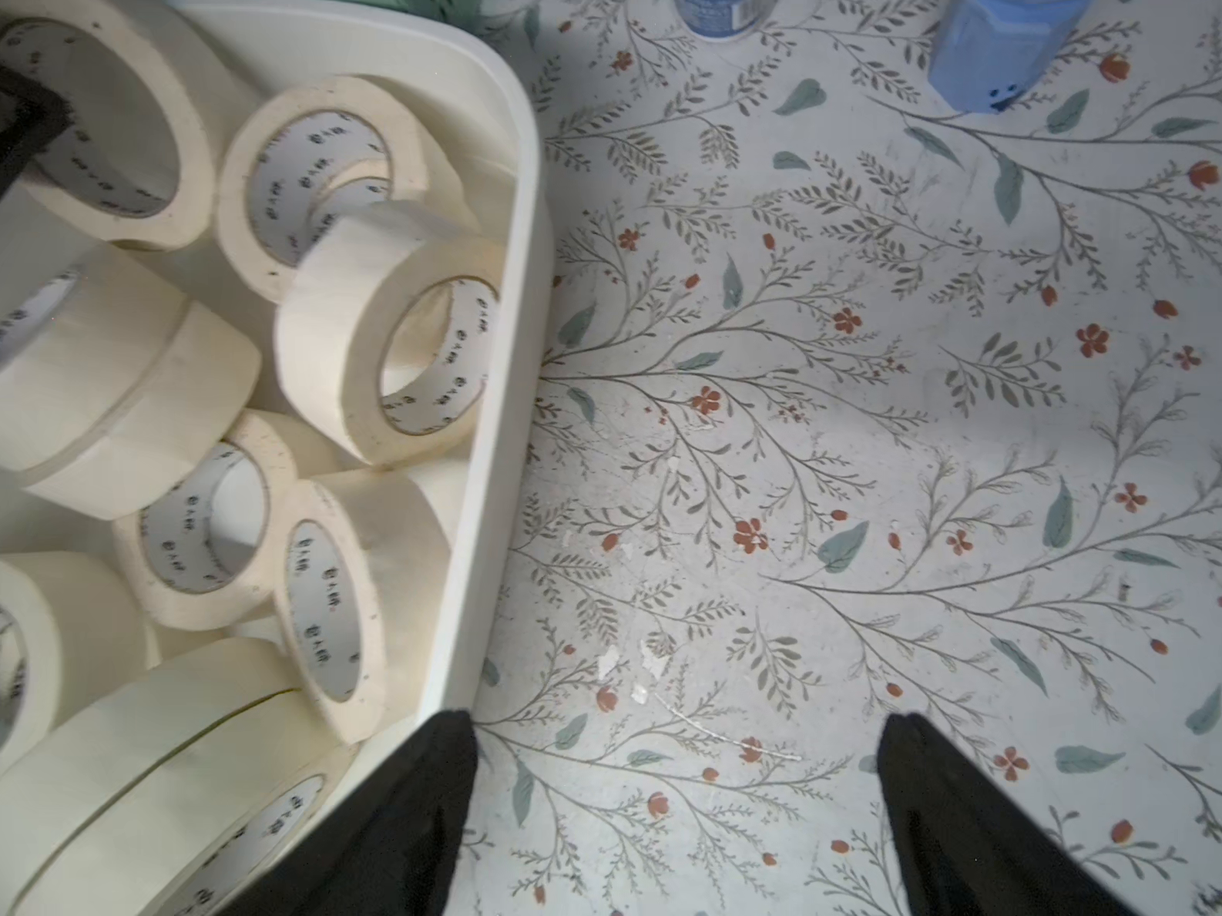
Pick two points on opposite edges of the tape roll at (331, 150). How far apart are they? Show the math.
Actual size ≈ 12.1 cm
Opposite edges: (216, 219), (434, 141)
Size in the image = √((434 - 216)² + (219 - 141)²) = 232 px
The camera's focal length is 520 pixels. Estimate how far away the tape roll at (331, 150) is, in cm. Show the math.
Distance from the camera = focal length · actual size / size in the image = 520 · 12.1 / 232 = 27.1 cm
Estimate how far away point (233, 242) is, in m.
0.267
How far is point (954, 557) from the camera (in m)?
0.276
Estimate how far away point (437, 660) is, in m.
0.207
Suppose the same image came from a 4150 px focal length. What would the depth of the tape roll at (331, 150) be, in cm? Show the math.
Distance from the camera = focal length · actual size / size in the image = 4150 · 12.1 / 232 = 216.4 cm
